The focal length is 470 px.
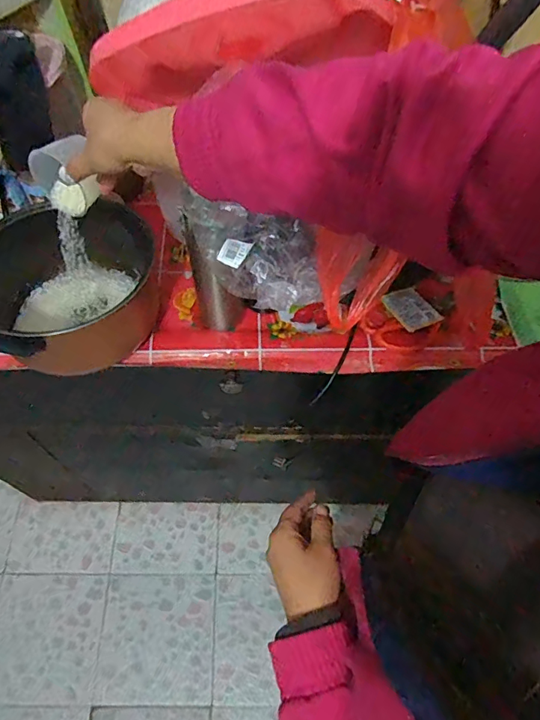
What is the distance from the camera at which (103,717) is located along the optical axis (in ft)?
3.69

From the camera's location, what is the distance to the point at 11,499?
137.4 centimetres

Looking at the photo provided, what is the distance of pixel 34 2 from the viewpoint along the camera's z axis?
1.806 feet

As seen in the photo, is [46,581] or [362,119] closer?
[362,119]

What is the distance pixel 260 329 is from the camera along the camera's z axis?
2.127ft

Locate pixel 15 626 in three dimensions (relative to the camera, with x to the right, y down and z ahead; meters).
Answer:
(-0.692, 0.722, 1.247)

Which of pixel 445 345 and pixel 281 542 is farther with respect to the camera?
pixel 445 345

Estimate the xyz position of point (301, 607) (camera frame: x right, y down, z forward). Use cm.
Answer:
(2.6, 21.0, 40.3)

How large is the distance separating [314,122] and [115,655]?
134.1 cm

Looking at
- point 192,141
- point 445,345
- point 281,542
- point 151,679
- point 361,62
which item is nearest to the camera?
point 361,62

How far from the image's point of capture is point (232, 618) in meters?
1.24

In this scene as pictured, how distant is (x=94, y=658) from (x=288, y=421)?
87.3 centimetres

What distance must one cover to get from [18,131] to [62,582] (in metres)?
1.16

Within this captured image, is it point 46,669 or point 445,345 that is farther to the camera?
point 46,669

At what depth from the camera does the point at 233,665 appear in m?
1.19

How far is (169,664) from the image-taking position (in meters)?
1.18

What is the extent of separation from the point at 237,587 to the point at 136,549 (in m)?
0.30

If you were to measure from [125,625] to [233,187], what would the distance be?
1.25 metres

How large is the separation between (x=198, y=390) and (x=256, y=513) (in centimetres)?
64.6

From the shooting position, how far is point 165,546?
1.31m

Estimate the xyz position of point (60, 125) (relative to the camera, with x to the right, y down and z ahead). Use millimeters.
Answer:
(-298, -333, 652)

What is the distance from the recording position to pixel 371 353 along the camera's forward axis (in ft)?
2.08

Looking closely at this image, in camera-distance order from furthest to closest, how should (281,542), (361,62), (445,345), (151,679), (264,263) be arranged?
(151,679) > (445,345) > (264,263) > (281,542) > (361,62)
